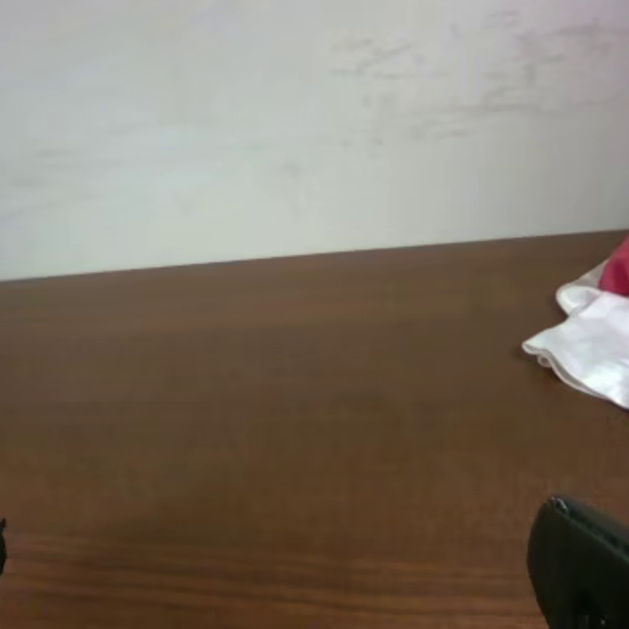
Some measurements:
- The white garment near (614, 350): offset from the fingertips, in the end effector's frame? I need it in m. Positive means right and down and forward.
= 0.235, 0.111, 0.268
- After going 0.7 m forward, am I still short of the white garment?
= Nope.
